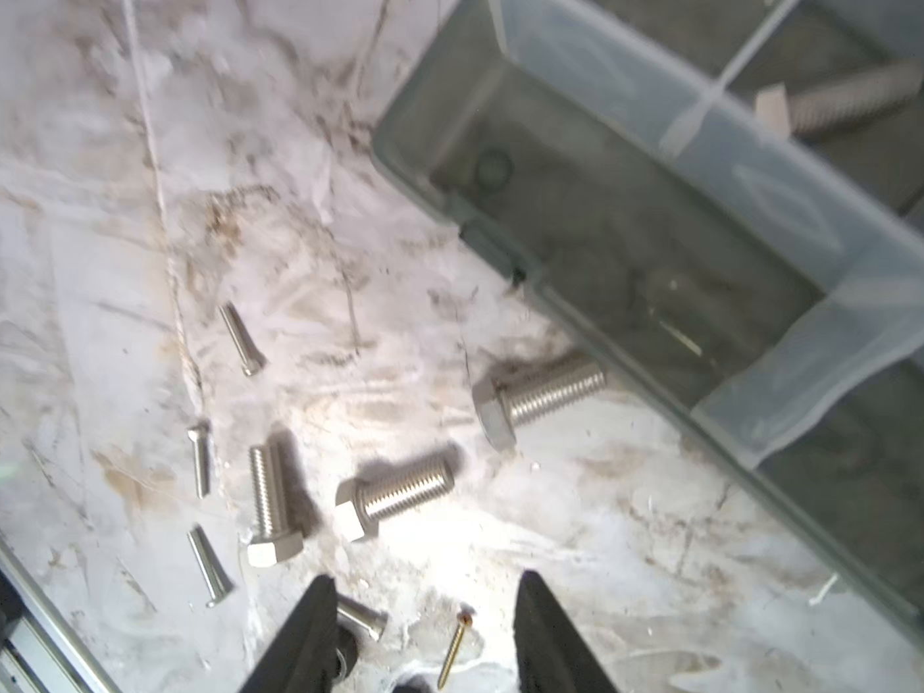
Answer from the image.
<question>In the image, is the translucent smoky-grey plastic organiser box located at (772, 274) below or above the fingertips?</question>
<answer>The translucent smoky-grey plastic organiser box located at (772, 274) appears above the fingertips in the image.</answer>
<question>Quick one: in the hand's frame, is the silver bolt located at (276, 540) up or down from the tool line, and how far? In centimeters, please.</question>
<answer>The up/down offset of the silver bolt located at (276, 540) from the tool axis, in the gripper's frame, is 7.7 centimeters down.</answer>
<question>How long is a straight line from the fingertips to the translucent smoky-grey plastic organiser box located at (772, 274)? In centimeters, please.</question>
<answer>From the end effector fingertips to the translucent smoky-grey plastic organiser box located at (772, 274) it is 15.9 centimeters.</answer>
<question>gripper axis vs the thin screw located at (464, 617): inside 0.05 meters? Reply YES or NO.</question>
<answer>NO.</answer>
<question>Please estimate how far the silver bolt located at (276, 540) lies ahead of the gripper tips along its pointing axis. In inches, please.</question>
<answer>The silver bolt located at (276, 540) lies ahead of the gripper tips, along the gripper axis, by 3.2 inches.</answer>
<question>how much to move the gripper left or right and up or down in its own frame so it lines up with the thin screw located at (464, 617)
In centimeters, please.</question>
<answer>The alignment correction needed for the thin screw located at (464, 617) in the end effector's frame is 1.9 centimeters to the right and 10.3 centimeters down.</answer>
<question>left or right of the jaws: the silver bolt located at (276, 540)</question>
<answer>In the photo, the silver bolt located at (276, 540) is found to the left of the gripper.</answer>
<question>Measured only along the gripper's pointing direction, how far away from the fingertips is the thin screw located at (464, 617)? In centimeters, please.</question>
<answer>Ignoring sideways offset, the thin screw located at (464, 617) is ahead of the fingertips along the tool axis by 6.4 centimeters.</answer>
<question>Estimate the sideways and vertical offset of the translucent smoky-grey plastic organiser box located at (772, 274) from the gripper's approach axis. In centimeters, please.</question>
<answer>To center the translucent smoky-grey plastic organiser box located at (772, 274) on the tool axis, the gripper moves 12.6 centimeters to the right and 3.7 centimeters up.</answer>
